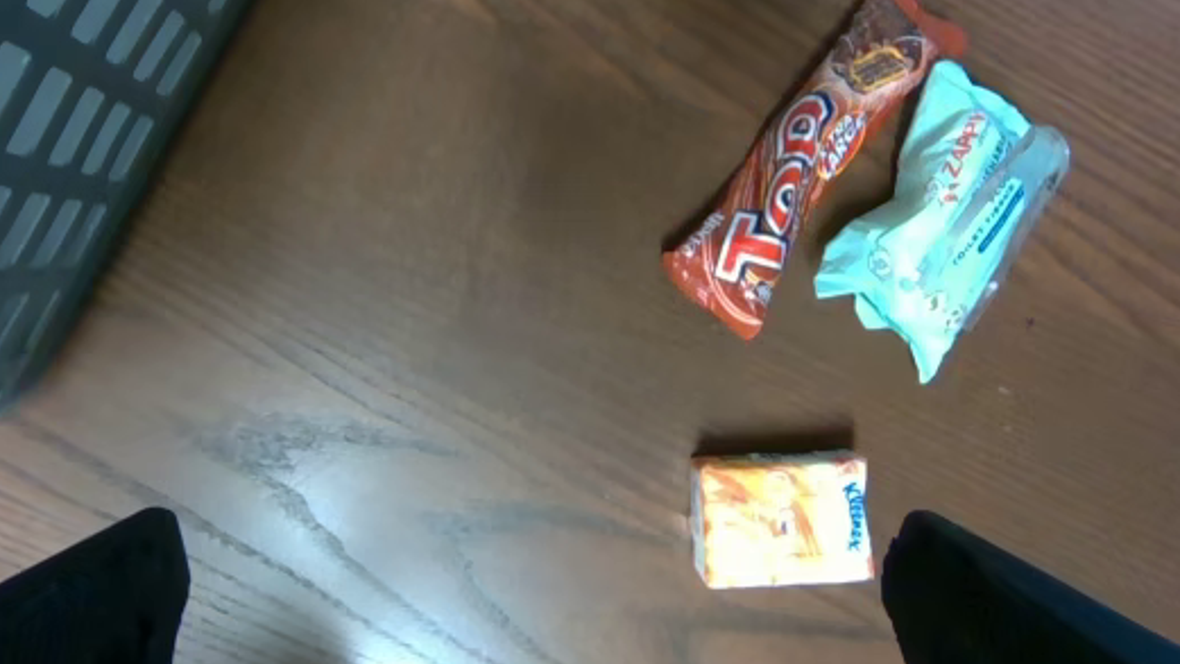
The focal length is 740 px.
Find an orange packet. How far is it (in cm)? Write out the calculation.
Pixel: (725, 264)
Edges: (702, 305), (925, 13)
Apparent size = sqrt((925 - 702)^2 + (305 - 13)^2) = 367 px
Real size: about 16.8 cm
Depth = focal length * real size / apparent size = 740 * 16.8 / 367 = 33.9 cm
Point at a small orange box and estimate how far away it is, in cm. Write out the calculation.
Pixel: (782, 526)
Edges: (694, 524), (866, 515)
Apparent size = sqrt((866 - 694)^2 + (524 - 515)^2) = 172 px
Real size: about 7.2 cm
Depth = focal length * real size / apparent size = 740 * 7.2 / 172 = 31.0 cm
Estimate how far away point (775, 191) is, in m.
0.312
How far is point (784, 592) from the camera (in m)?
0.338
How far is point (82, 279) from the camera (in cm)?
30.0
